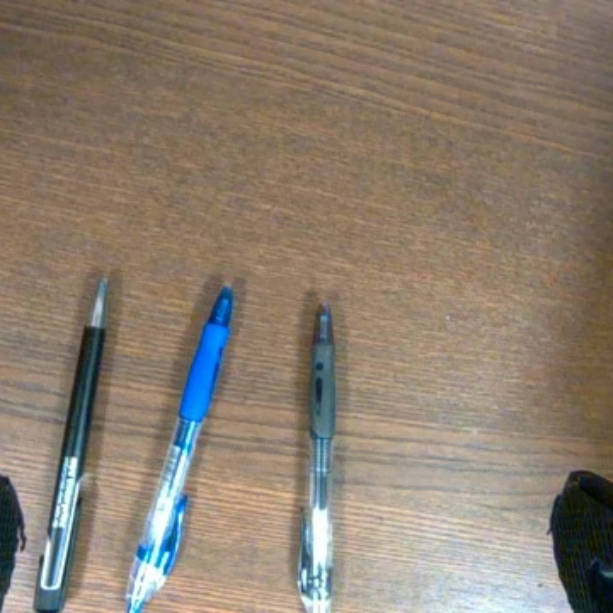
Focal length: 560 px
Query: After a 200 millimetres push forward along its pointing axis, is the end effector still shy of the grey pen seen at (315, 555)?
Result: no
Query: Does the black pen seen at (53, 569) sit on the left-hand side of the gripper in this picture?
Result: yes
Query: In order to align with the blue pen seen at (160, 544), should the arm translate left or right?
Result: left
